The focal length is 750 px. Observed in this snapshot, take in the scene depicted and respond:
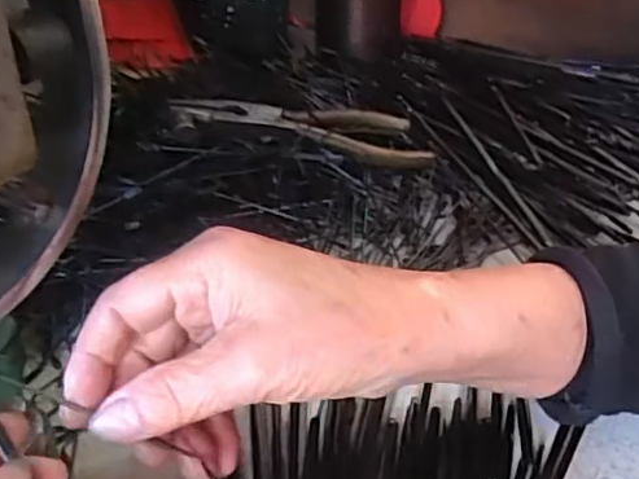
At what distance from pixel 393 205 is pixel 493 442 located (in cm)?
17.0

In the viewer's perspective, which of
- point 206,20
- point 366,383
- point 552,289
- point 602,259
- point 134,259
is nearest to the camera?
point 366,383

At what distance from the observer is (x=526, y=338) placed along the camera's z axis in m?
0.264

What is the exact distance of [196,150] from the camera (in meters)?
0.395

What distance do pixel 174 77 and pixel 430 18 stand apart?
22.5cm

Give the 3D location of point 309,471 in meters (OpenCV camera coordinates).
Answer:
(-0.004, 0.092, 0.301)

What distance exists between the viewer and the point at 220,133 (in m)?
0.399

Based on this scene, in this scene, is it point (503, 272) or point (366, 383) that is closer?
point (366, 383)

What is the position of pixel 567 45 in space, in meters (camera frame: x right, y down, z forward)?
(0.194, -0.152, 0.573)

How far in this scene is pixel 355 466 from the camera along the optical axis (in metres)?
0.304

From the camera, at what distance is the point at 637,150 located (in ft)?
1.516

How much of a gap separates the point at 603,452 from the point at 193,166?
0.236 m

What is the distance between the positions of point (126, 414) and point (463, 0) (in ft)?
1.517

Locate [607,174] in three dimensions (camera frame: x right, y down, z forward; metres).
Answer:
(0.169, -0.038, 0.431)

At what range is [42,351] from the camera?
1.166 feet

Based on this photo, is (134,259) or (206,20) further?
(206,20)

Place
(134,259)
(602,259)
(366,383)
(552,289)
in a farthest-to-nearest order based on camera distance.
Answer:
(134,259) > (602,259) > (552,289) > (366,383)

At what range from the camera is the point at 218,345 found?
24.3 centimetres

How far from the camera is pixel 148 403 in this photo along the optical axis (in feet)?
0.798

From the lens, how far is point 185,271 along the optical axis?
0.831 feet

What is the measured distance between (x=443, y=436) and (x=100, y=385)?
0.464ft

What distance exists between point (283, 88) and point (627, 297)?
26.2 cm

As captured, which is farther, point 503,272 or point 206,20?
point 206,20
